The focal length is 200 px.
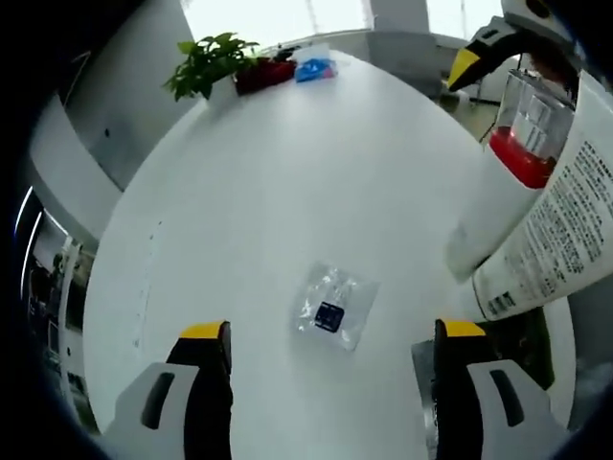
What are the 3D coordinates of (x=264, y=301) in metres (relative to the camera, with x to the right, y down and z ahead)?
(-0.058, 0.062, 0.181)

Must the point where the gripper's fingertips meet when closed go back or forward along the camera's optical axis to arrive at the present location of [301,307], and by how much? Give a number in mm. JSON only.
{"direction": "forward", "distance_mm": 48}

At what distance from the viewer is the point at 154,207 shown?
33.9cm

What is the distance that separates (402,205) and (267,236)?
15.2 centimetres

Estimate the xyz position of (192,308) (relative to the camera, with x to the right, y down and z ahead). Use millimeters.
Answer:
(-156, 85, 191)

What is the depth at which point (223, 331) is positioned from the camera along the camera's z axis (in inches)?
3.35

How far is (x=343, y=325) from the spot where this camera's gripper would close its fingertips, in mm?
43

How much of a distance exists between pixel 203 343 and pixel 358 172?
23.6cm

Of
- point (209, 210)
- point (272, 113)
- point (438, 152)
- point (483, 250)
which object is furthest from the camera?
point (272, 113)

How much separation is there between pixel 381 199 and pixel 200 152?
0.455m

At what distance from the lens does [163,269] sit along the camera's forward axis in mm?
233

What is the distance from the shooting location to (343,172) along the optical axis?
0.249m

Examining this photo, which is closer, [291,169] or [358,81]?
[291,169]

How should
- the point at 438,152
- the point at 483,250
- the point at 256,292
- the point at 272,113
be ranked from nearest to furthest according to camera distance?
the point at 483,250, the point at 256,292, the point at 438,152, the point at 272,113

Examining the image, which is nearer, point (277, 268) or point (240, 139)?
point (277, 268)

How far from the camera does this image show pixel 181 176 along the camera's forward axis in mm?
369

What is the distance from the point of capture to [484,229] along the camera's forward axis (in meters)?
0.098

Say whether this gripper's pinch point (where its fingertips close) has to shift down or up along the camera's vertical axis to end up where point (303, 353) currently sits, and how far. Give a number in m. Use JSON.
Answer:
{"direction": "down", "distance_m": 0.048}

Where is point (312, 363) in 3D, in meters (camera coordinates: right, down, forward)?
(-0.011, 0.105, 0.144)

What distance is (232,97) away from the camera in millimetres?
600

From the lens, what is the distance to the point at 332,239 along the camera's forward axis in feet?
0.661

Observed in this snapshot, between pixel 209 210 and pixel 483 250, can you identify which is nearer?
pixel 483 250

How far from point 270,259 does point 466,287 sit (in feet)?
0.637

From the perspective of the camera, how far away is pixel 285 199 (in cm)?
24.5

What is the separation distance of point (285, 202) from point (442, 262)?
0.608 feet

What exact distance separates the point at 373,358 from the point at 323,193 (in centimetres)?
18.3

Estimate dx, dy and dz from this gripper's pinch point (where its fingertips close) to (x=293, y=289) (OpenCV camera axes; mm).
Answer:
(-27, -1, 58)
